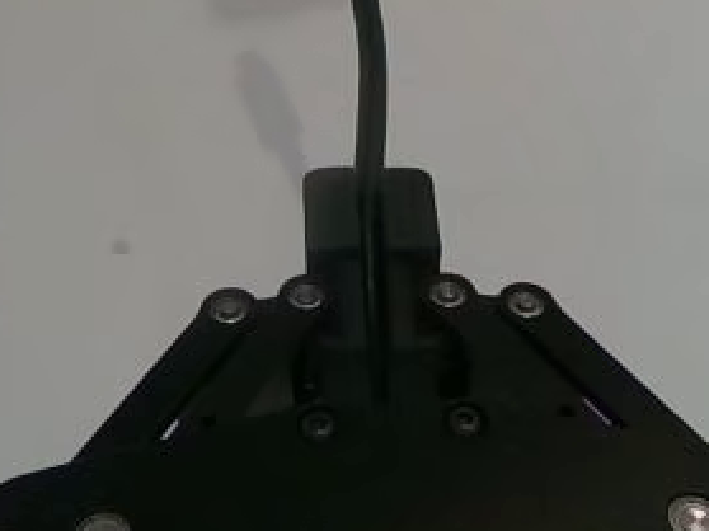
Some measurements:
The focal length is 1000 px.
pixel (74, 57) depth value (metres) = 0.33
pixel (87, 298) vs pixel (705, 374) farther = pixel (87, 298)
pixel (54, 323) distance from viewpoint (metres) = 0.30
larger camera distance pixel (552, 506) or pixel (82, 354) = pixel (82, 354)
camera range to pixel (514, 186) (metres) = 0.26
